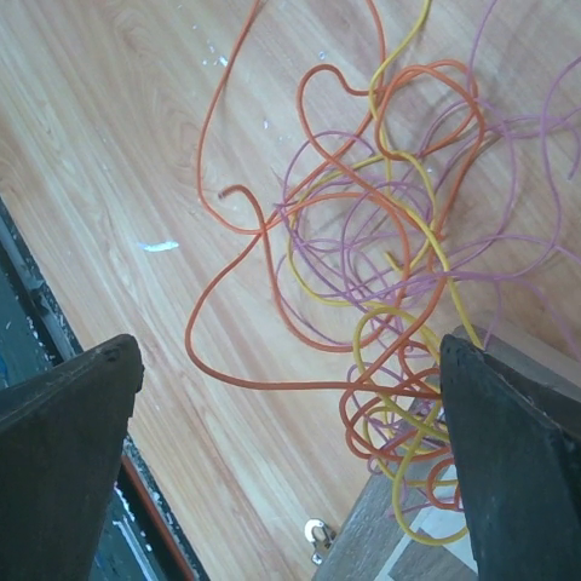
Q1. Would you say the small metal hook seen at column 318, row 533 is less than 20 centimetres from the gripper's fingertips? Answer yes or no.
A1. Yes.

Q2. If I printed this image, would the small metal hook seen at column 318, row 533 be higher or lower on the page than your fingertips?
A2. Lower.

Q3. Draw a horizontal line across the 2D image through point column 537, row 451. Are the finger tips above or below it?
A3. Above.

